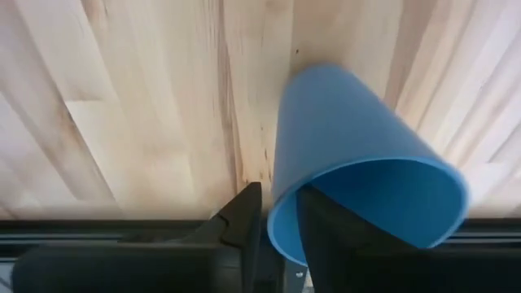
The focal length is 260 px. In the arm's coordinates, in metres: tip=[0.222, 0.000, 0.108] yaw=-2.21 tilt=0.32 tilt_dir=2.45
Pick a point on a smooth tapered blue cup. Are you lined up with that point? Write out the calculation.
Smooth tapered blue cup: at (357, 155)
Going straight down, the gripper lands at: (283, 186)
Offset right in the picture ≈ 0.025 m
Offset up in the picture ≈ 0.021 m
Picture right, in the arm's axes = (cos(yaw), sin(yaw)) = (cos(-2.21), sin(-2.21)) = (-0.597, -0.803)
Picture up, in the arm's axes = (-sin(yaw), cos(yaw)) = (0.803, -0.597)
Move = offset right × picture right + offset up × picture up = 0.025 × (-0.597, -0.803) + 0.021 × (0.803, -0.597) = (0.002, -0.033) m
Target = tip + move = (0.222, 0.000) + (0.002, -0.033) = (0.224, -0.033) m
Length of the move = √(0.002² + (-0.033)²) = 0.033 m
Lined up (within 0.02 m)? 0.033 ≥ 0.02, so no
